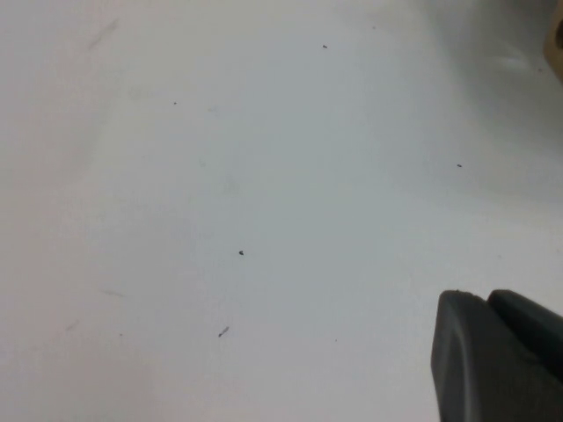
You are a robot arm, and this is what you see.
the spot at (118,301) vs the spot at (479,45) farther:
The spot at (479,45).
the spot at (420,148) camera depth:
14.5 inches.
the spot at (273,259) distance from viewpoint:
11.1 inches.
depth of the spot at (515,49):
19.7 inches.
